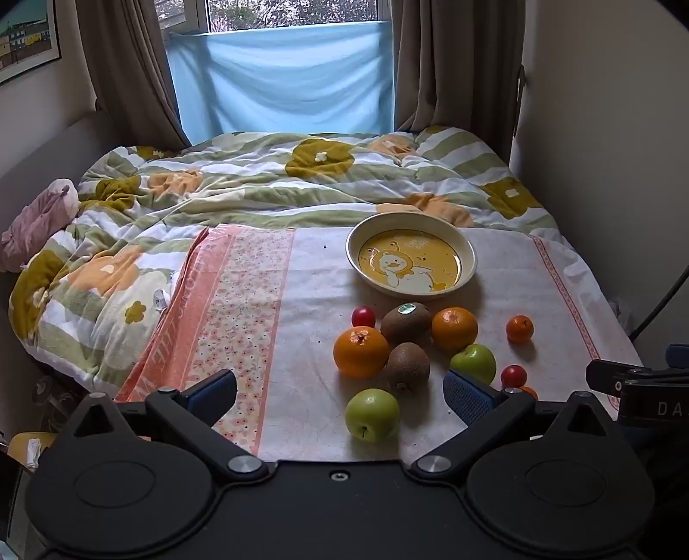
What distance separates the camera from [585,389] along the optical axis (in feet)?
1.059

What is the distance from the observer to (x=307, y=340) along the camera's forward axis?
403mm

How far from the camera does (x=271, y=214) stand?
0.946 meters

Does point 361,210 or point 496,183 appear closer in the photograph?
point 361,210

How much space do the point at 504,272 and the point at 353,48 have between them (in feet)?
4.632

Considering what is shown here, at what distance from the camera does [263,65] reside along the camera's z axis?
127.2 cm

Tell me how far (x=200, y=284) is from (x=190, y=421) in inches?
17.56

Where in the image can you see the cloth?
(302, 336)

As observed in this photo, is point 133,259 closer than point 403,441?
No

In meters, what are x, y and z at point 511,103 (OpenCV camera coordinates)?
(0.820, -0.933, 1.154)

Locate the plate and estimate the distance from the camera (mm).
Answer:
(470, 254), 464 mm

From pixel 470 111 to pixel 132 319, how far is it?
153.1cm

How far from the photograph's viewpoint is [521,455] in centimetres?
5.7

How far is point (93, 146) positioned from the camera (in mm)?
1079

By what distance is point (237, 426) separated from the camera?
12.79 inches

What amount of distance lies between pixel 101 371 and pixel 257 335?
542 millimetres

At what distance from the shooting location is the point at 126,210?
0.954m

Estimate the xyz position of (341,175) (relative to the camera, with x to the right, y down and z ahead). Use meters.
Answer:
(0.007, -0.414, 1.018)
